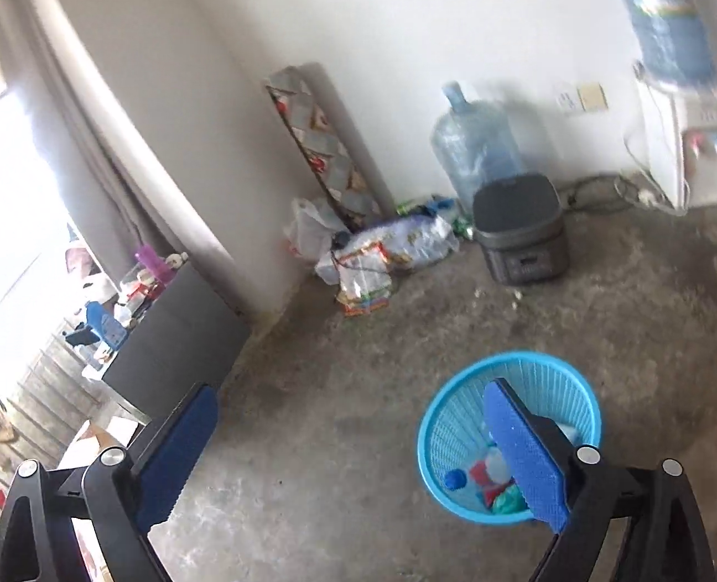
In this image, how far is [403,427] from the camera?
701 mm

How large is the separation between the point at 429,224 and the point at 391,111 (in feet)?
1.542

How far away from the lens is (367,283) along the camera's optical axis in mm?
1124

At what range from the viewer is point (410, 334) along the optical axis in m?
0.908

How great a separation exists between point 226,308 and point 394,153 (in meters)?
0.914

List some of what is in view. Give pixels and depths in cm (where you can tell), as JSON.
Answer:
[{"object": "bottle", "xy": [456, 478]}, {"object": "basket", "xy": [453, 427], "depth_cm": 48.7}]

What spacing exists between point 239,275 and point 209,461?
27.46 inches

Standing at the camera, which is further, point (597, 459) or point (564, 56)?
point (564, 56)

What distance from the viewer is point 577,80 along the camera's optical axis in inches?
30.59

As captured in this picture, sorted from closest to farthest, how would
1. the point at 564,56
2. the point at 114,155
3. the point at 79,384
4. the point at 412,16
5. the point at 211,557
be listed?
the point at 211,557, the point at 564,56, the point at 412,16, the point at 114,155, the point at 79,384

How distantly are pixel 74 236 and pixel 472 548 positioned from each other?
2026 mm

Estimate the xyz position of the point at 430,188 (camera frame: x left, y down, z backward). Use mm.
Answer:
(-295, -423, -1335)

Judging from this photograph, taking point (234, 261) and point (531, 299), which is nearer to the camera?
point (531, 299)

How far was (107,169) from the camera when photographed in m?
1.061

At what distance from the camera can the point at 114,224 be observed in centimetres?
115.1

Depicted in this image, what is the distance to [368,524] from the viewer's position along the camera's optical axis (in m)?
0.556

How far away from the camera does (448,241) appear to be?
3.550 feet

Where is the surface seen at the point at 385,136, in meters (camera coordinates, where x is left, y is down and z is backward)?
(-0.107, -0.609, -1.245)
